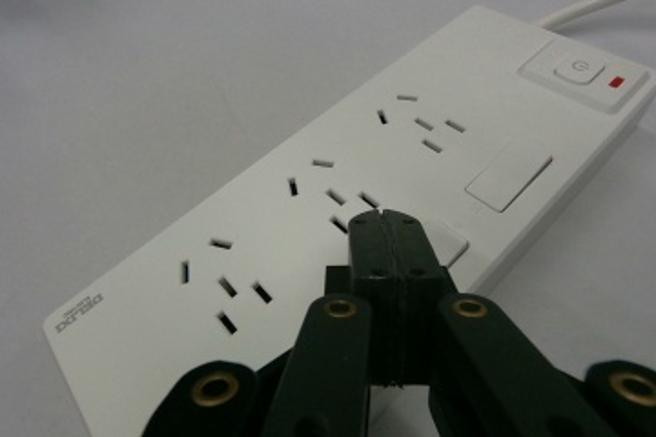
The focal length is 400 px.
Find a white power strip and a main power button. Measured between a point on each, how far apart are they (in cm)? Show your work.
White power strip: pixel (469, 139), depth ≈ 13.6 cm
Main power button: pixel (580, 68), depth ≈ 14.6 cm
Gap across the image ≈ 5.3 cm
Depth gap = 14.6 - 13.6 = 1.0 cm
Total distance = sqrt(gap across the image^2 + depth gap^2) = sqrt(5.3^2 + 1.0^2) = 5.4 cm
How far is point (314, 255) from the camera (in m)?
0.118
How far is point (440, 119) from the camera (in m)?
0.142
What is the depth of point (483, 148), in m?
0.133
